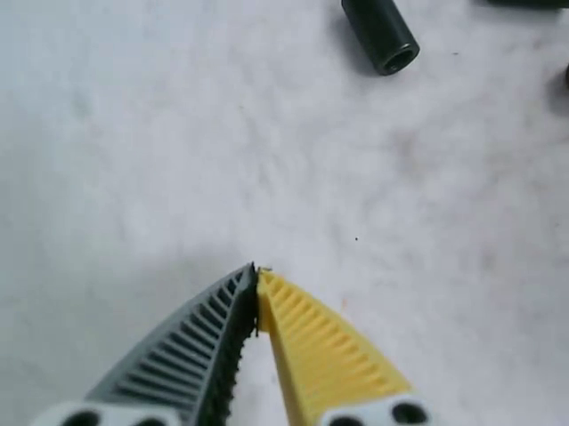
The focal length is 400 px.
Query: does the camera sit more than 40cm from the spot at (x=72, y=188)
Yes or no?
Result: no
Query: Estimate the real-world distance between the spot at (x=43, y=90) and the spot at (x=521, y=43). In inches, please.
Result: 7.6in or so.
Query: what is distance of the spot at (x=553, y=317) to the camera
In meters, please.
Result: Looks like 0.142m.
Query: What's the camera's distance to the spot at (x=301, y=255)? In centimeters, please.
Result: 14.6cm, roughly.
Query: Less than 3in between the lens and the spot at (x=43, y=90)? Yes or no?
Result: no
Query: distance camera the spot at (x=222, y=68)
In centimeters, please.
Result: 16.3cm, roughly.
